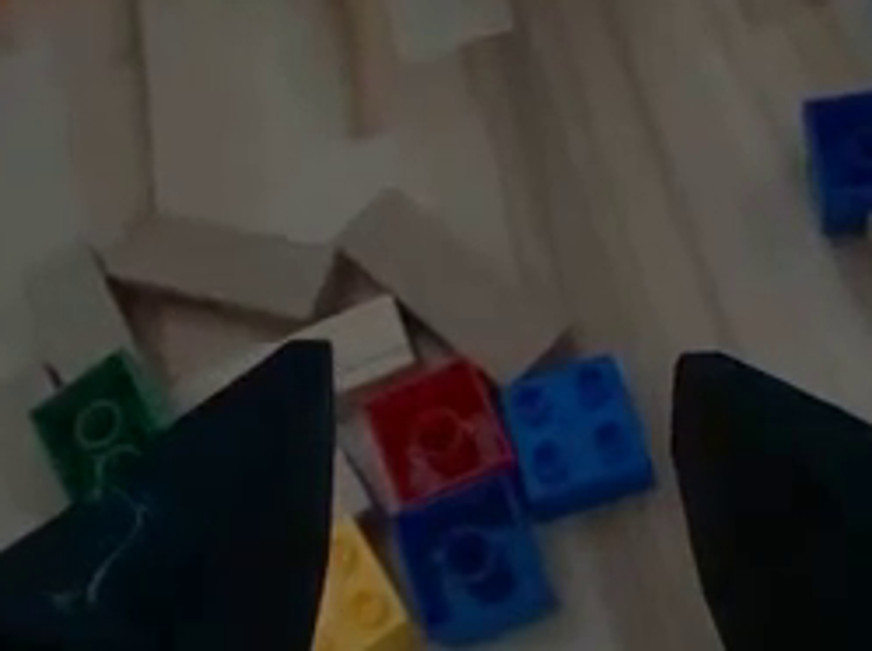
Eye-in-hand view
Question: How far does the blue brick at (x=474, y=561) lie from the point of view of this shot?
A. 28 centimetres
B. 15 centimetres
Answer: A

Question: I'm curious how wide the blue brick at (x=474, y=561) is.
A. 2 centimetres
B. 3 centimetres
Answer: B

